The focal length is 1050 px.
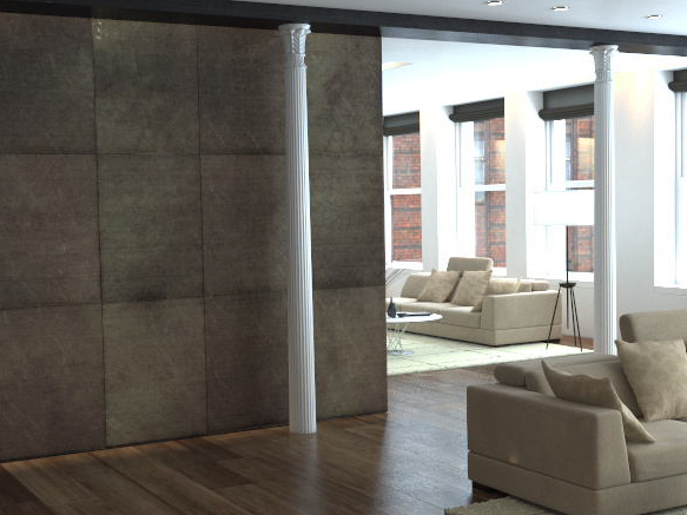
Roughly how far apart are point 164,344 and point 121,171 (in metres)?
1.23

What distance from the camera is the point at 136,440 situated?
7116 mm

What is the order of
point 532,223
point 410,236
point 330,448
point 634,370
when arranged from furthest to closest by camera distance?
point 410,236 → point 532,223 → point 330,448 → point 634,370

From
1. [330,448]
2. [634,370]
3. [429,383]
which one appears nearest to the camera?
[634,370]

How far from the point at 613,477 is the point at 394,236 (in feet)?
37.2

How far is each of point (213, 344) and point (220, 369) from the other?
0.19 m

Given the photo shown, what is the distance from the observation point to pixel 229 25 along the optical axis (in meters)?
7.28

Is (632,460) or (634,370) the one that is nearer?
(632,460)

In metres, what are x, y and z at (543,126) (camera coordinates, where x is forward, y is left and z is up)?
(13.41, -2.52, 1.65)

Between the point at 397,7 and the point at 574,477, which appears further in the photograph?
the point at 397,7

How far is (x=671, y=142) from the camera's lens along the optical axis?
11.7 m

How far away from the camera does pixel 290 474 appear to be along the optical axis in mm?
6314

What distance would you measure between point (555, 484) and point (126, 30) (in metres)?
4.04

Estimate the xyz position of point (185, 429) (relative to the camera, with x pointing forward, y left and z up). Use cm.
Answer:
(730, 111, -121)

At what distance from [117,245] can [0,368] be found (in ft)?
3.67

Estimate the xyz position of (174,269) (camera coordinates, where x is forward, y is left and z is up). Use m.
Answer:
(7.22, 1.18, -0.08)

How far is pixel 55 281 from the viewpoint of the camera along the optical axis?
267 inches

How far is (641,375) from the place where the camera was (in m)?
5.96

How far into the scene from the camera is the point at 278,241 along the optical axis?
7.64 metres

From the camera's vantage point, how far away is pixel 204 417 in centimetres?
738

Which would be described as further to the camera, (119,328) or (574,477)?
(119,328)

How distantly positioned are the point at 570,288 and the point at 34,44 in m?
6.80

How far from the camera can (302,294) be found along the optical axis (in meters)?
7.41
